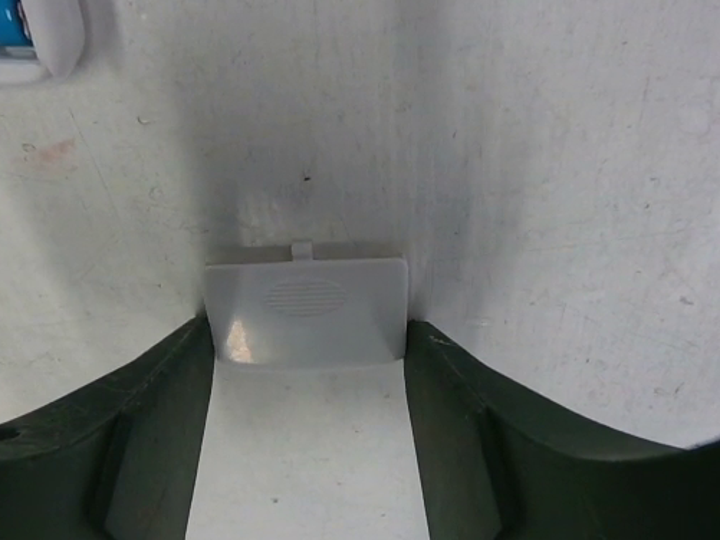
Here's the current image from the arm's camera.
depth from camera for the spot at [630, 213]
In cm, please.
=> approx. 13.0 centimetres
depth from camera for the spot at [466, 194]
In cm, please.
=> approx. 12.4 centimetres
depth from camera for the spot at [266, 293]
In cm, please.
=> approx. 13.4 centimetres
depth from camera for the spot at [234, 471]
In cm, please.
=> approx. 19.3 centimetres
